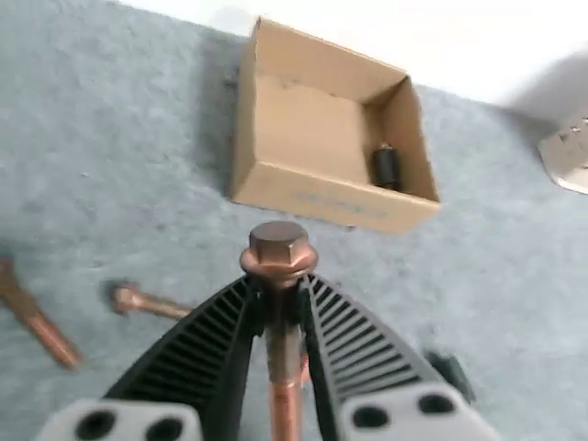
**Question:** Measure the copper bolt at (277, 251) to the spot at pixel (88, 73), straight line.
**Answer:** ~10.7 inches.

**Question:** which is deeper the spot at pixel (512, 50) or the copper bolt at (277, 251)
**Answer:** The spot at pixel (512, 50).

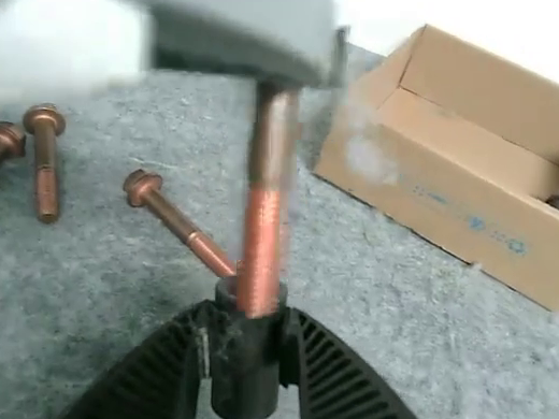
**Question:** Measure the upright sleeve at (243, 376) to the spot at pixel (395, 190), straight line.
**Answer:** ~6.8 inches.

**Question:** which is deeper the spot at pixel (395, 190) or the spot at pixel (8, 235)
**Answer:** The spot at pixel (395, 190).

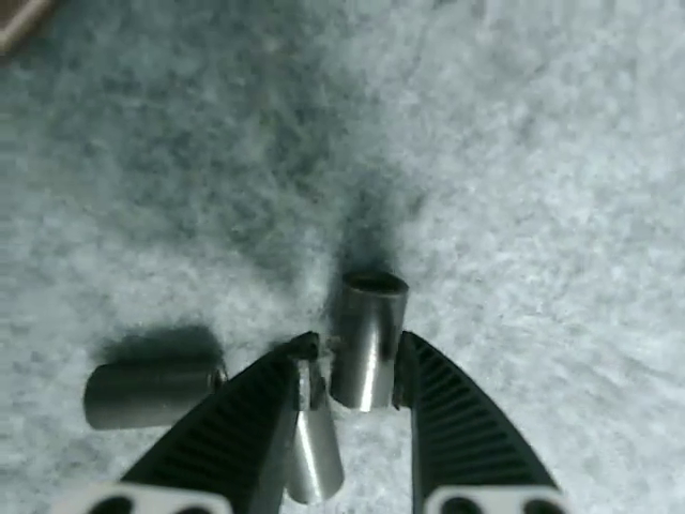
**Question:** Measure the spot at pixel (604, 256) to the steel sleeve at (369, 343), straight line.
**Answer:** ~2.7 inches.

